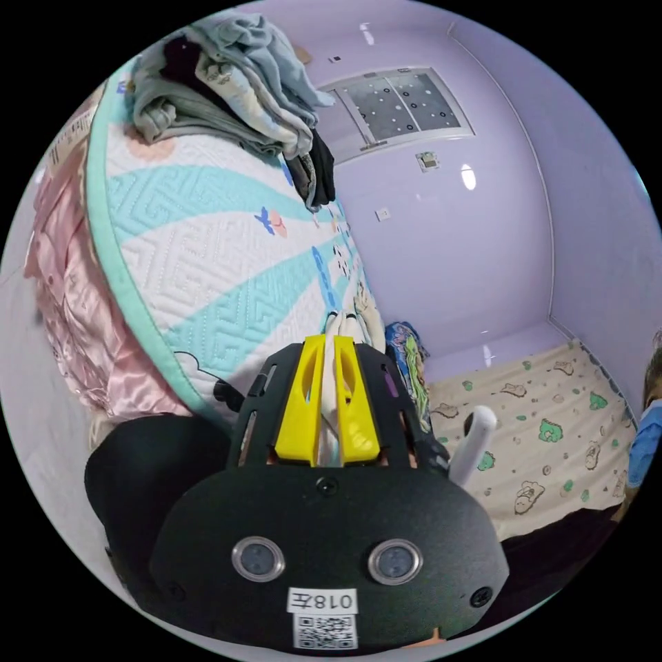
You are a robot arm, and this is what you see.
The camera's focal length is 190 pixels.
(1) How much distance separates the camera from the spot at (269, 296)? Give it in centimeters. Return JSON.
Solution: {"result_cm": 28.9}
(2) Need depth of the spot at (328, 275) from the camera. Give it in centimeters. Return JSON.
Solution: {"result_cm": 72.7}
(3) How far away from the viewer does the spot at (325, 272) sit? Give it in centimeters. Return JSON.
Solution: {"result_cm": 68.5}
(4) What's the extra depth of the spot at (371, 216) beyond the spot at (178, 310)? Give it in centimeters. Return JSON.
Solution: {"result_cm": 161.9}
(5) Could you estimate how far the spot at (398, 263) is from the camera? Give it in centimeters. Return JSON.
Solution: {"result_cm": 199.9}
